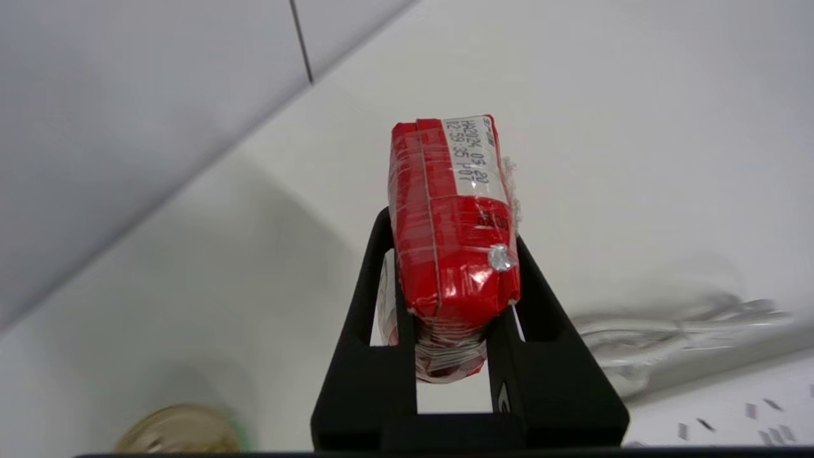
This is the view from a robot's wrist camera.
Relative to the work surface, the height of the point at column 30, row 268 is 3.1 cm.
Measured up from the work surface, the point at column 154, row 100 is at 7.9 cm.
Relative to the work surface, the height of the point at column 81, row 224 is 3.6 cm.
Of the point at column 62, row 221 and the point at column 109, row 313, the point at column 109, row 313 is lower.
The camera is 27.5 cm above the work surface.
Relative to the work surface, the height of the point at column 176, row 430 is 3.6 cm.
